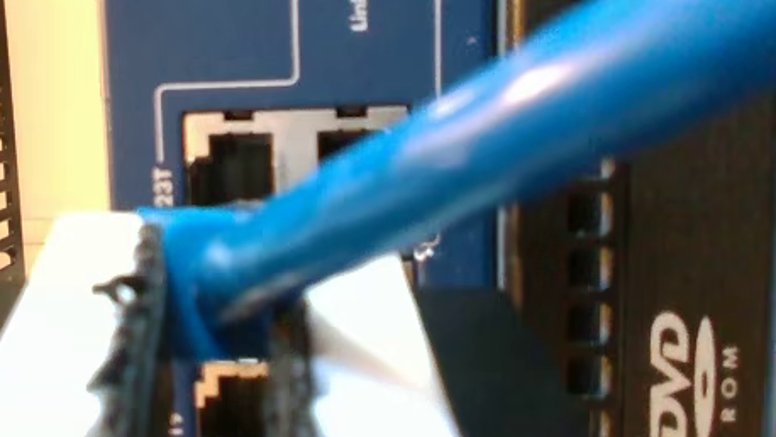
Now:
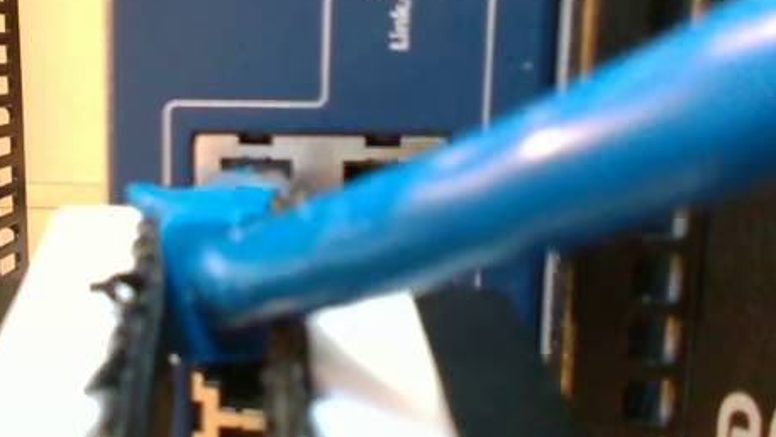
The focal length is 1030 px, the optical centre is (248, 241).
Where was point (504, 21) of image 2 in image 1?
[449, 0]
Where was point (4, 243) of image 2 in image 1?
[1, 266]
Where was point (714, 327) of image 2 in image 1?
[641, 253]
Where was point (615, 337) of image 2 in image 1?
[556, 267]
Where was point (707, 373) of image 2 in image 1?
[637, 294]
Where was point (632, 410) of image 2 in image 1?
[575, 331]
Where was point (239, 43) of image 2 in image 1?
[218, 30]
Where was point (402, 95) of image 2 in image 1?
[364, 70]
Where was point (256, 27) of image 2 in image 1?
[233, 16]
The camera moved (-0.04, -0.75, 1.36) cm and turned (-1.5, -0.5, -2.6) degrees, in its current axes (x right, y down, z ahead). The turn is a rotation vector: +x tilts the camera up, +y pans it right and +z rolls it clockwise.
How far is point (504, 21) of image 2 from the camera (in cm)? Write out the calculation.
Match in image 1: (449, 0)
Lens distortion: small
Without the rotation = (449, 0) rotated by (1.5, 0.5, 2.6) degrees = (471, -19)
Disparity in y = -19 − 21 = -40 px
Pixels from centre = -19 − 241 = -260 px
Depth = (focal length × move down − pixels from centre × move ahead) ÷ disparity = (1030 × (-0.75) − (-260) × 1.36) ÷ (-40) = (-772.5 − (-353.6)) ÷ (-40) = -418.9 ÷ (-40) = 10.5 cm
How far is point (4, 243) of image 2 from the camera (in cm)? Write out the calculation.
Match in image 1: (1, 266)
Lens distortion: small
Without the rotation = (1, 266) rotated by (1.5, 0.5, 2.6) degrees = (10, 228)
Disparity in y = 228 − 243 = -15 px
Pixels from centre = 228 − 241 = -13 px
Depth = (focal length × move down − pixels from centre × move ahead) ÷ disparity = (1030 × (-0.75) − (-13) × 1.36) ÷ (-15) = (-772.5 − (-17.68)) ÷ (-15) = -754.82 ÷ (-15) = 50.3 cm
